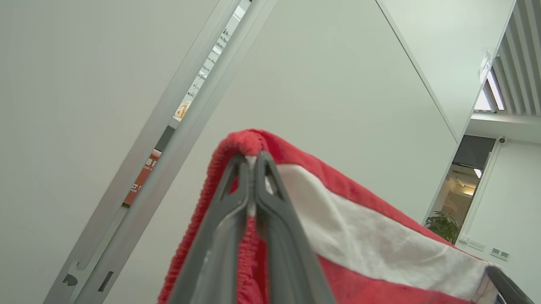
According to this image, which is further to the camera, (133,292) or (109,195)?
(133,292)

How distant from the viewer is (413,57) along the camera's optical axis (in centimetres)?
75.4

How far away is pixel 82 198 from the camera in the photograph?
1.163 feet

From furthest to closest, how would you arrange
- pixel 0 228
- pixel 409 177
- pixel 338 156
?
pixel 409 177
pixel 338 156
pixel 0 228

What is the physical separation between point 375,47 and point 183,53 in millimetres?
470

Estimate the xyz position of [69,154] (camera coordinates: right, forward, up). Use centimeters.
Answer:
(-27.2, 33.5, -0.4)

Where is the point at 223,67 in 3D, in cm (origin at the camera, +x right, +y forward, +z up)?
(-7.8, 43.8, 14.1)

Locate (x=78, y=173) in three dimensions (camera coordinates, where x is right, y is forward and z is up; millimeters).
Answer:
(-266, 346, -30)

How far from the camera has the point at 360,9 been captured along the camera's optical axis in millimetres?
603

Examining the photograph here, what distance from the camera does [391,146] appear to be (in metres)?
0.77

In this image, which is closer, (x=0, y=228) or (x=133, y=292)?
(x=0, y=228)

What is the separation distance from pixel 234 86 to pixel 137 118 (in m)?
0.17

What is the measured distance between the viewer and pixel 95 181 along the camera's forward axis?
0.36 m

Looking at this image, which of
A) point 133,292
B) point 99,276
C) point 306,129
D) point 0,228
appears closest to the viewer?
point 0,228

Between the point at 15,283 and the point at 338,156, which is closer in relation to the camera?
the point at 15,283

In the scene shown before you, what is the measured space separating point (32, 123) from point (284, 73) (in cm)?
40.6

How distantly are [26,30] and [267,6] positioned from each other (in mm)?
357

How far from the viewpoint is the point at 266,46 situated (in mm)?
482

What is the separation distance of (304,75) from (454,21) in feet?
2.06

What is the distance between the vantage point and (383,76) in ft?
2.29

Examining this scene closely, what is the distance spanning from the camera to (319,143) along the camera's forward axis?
23.85 inches

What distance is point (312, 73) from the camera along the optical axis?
21.96 inches

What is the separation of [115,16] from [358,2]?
50.1 cm
